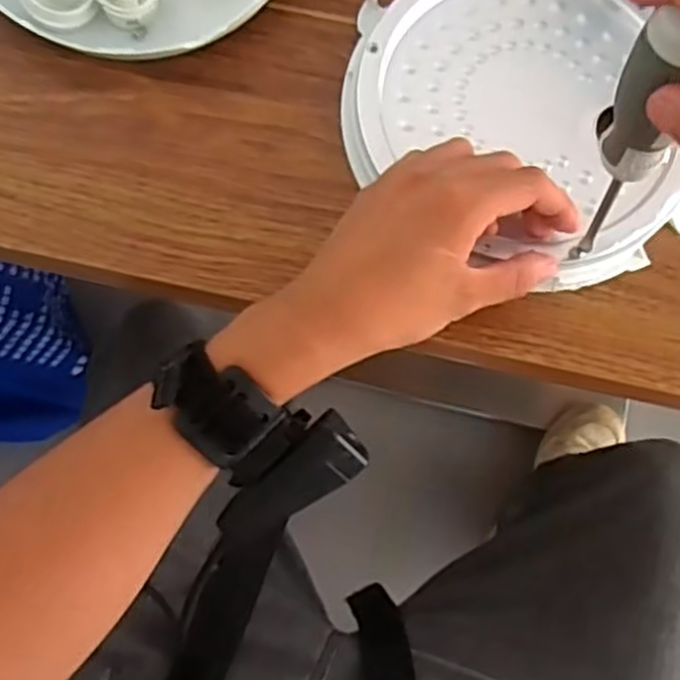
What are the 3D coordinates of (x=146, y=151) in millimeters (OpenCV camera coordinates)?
(-105, -103, 409)

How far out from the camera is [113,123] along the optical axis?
0.413m

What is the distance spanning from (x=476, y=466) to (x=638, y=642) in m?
0.570

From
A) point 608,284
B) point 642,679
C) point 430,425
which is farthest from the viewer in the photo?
point 430,425

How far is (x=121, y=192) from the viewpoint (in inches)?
16.01

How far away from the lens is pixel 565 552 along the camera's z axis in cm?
57.0

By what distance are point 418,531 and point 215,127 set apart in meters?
0.707

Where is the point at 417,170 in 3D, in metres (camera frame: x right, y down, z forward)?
(0.036, -0.078, 0.343)

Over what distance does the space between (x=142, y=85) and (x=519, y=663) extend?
1.421 feet

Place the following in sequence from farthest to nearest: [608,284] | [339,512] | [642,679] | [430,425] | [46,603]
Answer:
[430,425]
[339,512]
[642,679]
[608,284]
[46,603]

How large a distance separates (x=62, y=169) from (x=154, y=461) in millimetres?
186

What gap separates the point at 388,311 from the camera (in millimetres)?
322

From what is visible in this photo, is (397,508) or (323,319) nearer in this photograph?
(323,319)

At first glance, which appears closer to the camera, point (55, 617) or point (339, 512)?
point (55, 617)

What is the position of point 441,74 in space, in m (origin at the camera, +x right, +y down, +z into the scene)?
(0.056, -0.146, 0.407)

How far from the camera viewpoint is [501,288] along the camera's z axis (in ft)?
1.165

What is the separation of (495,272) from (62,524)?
21.7 cm

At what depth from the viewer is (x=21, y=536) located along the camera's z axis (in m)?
0.314

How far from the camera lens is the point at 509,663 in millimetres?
516

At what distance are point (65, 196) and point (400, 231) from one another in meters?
0.191

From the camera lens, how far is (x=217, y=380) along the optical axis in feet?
1.026

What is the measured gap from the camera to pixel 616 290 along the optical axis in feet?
1.294

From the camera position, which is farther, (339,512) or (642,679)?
(339,512)
